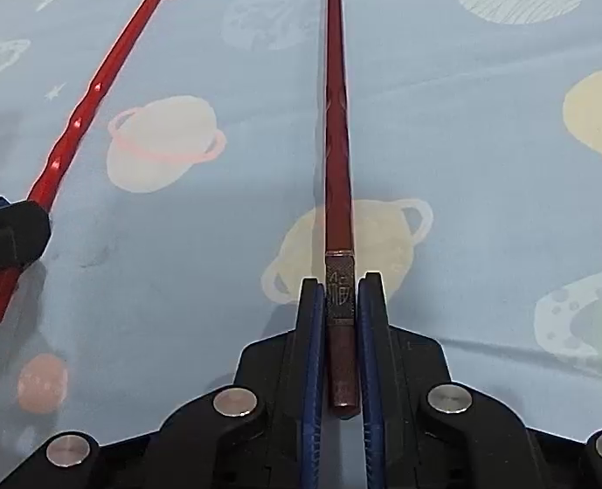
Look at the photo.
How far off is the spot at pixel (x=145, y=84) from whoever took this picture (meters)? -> around 0.195 meters
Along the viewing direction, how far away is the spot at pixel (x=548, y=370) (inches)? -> around 4.3 inches
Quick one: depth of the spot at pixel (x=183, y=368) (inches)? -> around 5.3 inches
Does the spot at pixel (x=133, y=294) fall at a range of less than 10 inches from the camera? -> yes
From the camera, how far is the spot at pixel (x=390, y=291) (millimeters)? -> around 131 millimeters
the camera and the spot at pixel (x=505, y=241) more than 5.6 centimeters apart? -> yes
